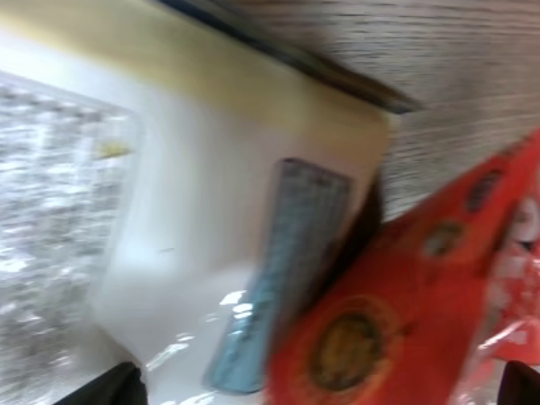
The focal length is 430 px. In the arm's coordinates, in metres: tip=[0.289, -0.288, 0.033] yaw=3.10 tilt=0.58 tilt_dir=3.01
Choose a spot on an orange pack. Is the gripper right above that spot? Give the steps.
Orange pack: pixel (437, 305)
Going straight down, the gripper lands at: (320, 384)
Offset right in the image ≈ 0.022 m
Offset up in the image ≈ 0.019 m
Image right, in the arm's axes = (cos(yaw), sin(yaw)) = (cos(3.10), sin(3.10)) = (-0.999, 0.042)
Image up, in the arm's axes = (-sin(yaw), cos(yaw)) = (-0.042, -0.999)
Move = offset right · image right + offset up · image up = 0.022 · (-0.999, 0.042) + 0.019 · (-0.042, -0.999) = (-0.023, -0.018) m
Goal = tip + move = (0.289, -0.288) + (-0.023, -0.018) = (0.266, -0.306) m
Length of the move = √((-0.023)² + (-0.018)²) = 0.029 m
Lined up (within 0.02 m)? 0.029 ≥ 0.02, so no
